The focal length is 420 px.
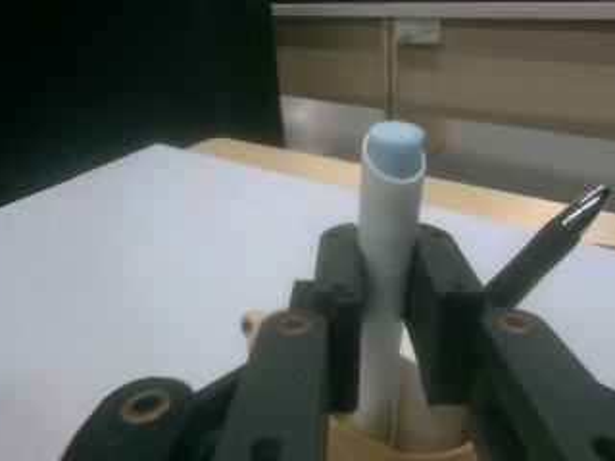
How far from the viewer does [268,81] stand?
1333mm

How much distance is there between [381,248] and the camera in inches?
3.55

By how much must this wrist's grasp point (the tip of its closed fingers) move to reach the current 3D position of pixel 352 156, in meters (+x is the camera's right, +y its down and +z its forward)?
(0.216, -0.386, 2.010)

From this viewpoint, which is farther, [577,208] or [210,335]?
[210,335]

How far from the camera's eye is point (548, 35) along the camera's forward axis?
1.260 meters

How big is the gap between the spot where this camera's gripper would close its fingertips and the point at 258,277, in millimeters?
214

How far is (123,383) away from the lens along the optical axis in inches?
9.72

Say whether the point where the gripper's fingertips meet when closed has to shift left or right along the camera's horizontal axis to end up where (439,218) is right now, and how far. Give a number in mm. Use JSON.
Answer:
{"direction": "right", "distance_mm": 97}

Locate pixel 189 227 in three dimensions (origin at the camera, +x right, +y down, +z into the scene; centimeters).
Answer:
(-10.6, -0.3, 39.0)

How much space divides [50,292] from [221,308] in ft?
0.453

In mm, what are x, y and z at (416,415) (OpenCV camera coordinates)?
(25, 43, 94)

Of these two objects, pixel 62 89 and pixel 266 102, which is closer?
pixel 62 89

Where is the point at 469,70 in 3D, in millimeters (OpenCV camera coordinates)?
(586, -578, 1453)

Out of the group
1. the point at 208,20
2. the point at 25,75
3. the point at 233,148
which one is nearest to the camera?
the point at 233,148

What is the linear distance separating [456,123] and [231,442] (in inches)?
101.34

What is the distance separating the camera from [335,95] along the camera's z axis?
5.988 feet

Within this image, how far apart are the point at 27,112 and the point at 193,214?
2.012 ft

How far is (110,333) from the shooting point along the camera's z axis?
0.283 meters

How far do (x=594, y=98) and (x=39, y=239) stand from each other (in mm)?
1529

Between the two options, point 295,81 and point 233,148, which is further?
point 295,81

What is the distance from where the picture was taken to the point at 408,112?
1679 millimetres

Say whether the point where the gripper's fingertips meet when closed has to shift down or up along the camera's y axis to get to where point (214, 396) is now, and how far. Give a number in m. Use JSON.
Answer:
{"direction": "down", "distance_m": 0.018}

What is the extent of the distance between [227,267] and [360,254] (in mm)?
248

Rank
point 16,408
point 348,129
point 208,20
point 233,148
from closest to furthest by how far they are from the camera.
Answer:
point 16,408, point 233,148, point 208,20, point 348,129

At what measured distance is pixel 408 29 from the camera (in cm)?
150.0

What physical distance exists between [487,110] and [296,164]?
1.223 metres

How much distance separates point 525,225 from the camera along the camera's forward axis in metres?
0.372
